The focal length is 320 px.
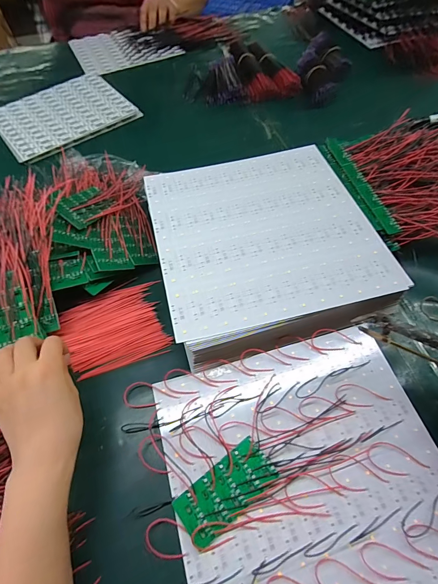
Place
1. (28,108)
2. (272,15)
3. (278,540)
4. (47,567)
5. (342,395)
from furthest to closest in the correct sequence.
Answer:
1. (272,15)
2. (28,108)
3. (342,395)
4. (278,540)
5. (47,567)

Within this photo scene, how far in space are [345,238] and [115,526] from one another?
0.409 meters

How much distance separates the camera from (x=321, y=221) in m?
0.436

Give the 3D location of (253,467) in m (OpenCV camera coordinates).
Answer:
(0.035, 0.177, 0.326)

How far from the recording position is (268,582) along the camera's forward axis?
0.928 ft

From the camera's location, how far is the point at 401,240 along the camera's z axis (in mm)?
447

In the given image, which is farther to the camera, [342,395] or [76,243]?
[76,243]

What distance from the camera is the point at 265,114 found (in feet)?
2.149

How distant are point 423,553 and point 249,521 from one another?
15.9cm

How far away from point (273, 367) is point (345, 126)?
19.63 inches

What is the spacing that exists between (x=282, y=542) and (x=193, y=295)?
0.841ft

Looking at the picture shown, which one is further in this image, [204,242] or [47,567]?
[204,242]

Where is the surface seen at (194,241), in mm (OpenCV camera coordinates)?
(-32, -66, 421)

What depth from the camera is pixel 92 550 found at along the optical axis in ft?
0.982

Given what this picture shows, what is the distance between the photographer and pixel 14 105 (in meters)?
0.672

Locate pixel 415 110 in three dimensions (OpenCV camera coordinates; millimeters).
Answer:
(397, -366, 654)

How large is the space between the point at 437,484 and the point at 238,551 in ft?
0.678

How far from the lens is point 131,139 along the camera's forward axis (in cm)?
63.9

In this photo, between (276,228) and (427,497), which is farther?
(276,228)

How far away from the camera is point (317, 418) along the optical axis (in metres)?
0.353

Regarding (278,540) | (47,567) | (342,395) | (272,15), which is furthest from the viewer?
(272,15)

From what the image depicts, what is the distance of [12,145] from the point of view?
23.78 inches

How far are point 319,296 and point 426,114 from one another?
514mm
